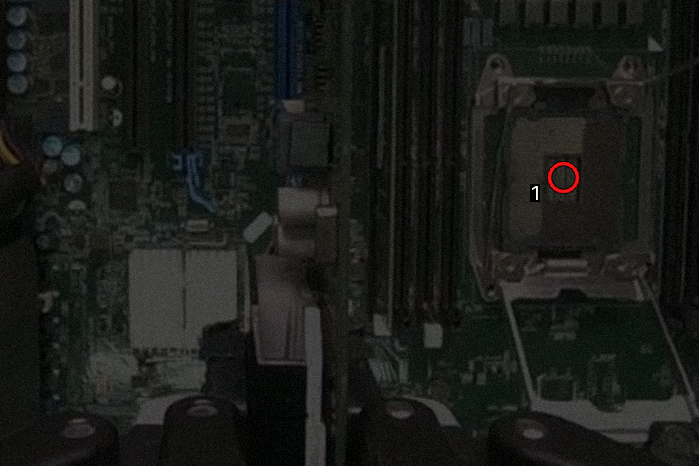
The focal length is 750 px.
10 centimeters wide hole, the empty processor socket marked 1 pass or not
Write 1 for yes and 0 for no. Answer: 1
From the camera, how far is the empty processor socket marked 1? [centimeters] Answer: 31.1
